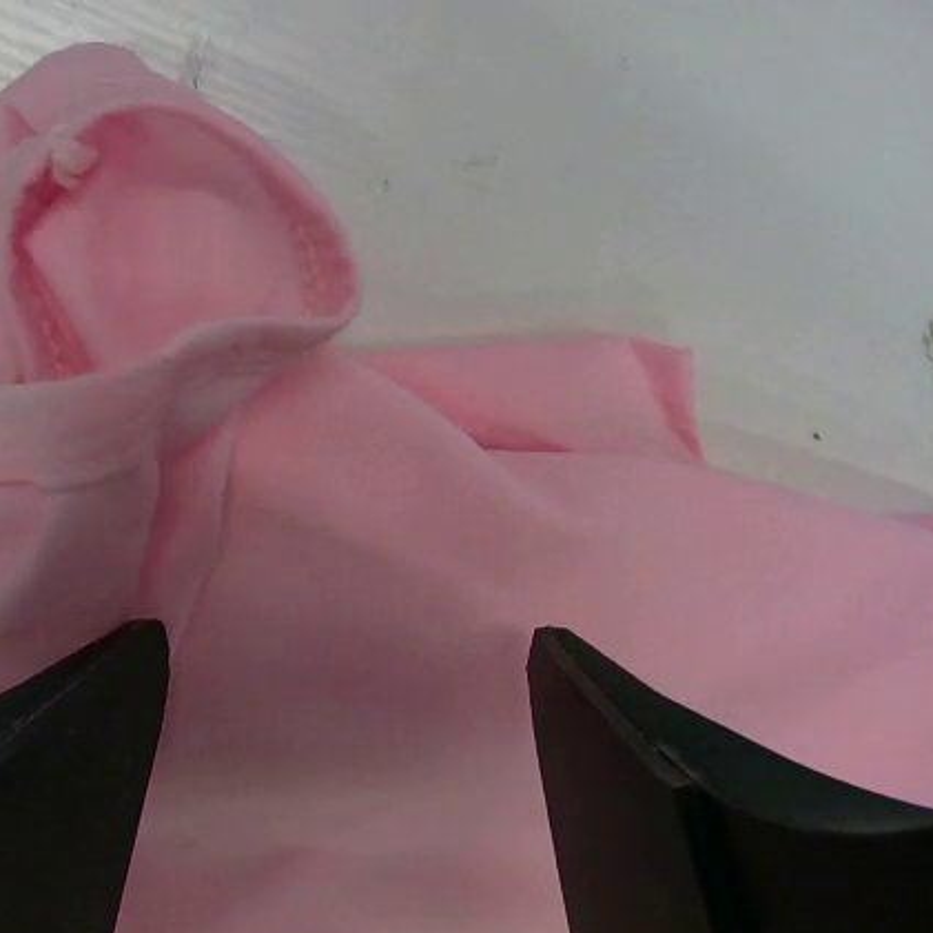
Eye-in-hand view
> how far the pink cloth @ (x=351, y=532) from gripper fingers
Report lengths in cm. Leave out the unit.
2.4
